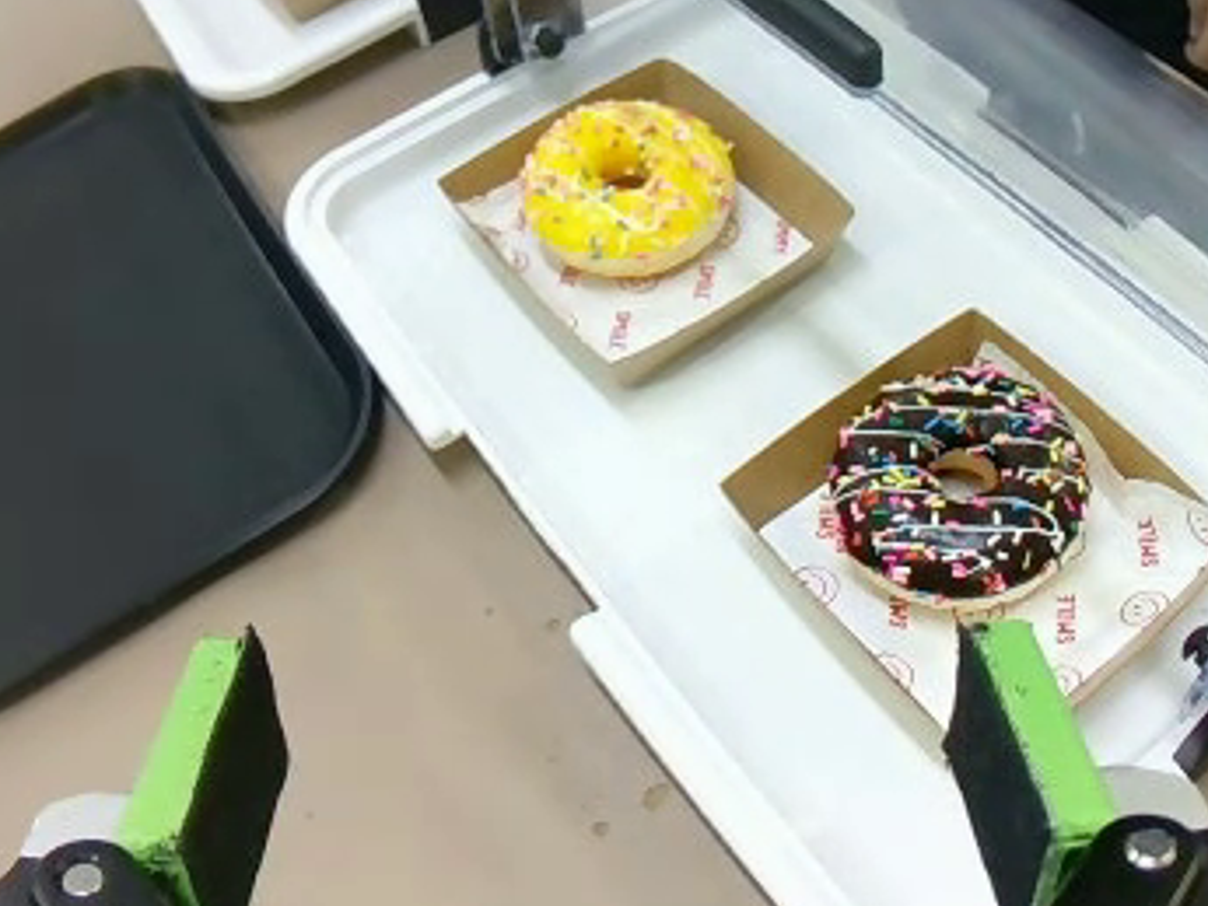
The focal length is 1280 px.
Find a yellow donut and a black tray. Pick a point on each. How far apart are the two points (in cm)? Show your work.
Yellow donut: at (628, 180), depth ≈ 58.5 cm
Black tray: at (82, 386), depth ≈ 58.6 cm
Gap in the image plane ≈ 29.0 cm
Depth gap = 58.6 − 58.5 = 0.1 cm
Total distance = √(gap in the image plane² + depth gap²) = √(29.0² + 0.1²) = 29.0 cm
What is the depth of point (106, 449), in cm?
56.2
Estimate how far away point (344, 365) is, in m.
0.58
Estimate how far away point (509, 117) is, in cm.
66.0
